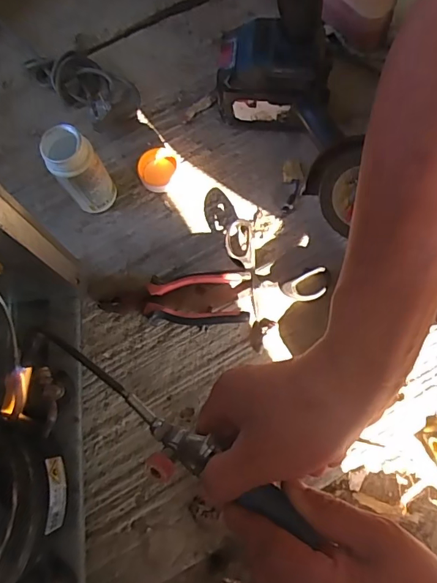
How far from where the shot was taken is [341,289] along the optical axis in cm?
24.5

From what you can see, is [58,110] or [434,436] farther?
[58,110]

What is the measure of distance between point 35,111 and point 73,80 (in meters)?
0.063

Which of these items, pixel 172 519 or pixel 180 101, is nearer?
pixel 172 519

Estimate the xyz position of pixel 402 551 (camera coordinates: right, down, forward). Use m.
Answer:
(0.104, 0.148, 0.251)

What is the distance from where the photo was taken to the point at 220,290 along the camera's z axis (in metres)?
0.481

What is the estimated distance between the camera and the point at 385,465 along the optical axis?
0.444 meters

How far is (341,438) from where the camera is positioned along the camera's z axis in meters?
0.239

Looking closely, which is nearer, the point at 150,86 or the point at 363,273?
the point at 363,273

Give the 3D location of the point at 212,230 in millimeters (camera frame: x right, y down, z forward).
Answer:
(-7, -69, 504)

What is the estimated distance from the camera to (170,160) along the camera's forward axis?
1.718ft

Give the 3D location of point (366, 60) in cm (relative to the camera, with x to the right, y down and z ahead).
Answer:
(18.2, -28.4, 54.4)

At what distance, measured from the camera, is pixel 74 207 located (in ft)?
1.715

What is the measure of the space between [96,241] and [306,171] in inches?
10.13

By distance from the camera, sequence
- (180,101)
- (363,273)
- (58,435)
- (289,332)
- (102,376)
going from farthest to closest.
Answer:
(180,101) > (289,332) > (58,435) > (102,376) > (363,273)

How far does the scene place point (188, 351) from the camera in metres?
0.468

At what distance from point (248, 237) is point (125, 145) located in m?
0.200

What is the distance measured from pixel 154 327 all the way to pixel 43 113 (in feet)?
1.033

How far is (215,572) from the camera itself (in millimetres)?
429

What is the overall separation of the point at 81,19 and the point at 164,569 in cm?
65.0

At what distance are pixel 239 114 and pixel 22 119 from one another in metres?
0.277

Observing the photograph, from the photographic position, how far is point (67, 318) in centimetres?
46.3

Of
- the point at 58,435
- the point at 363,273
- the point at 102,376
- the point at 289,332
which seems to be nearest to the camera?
the point at 363,273
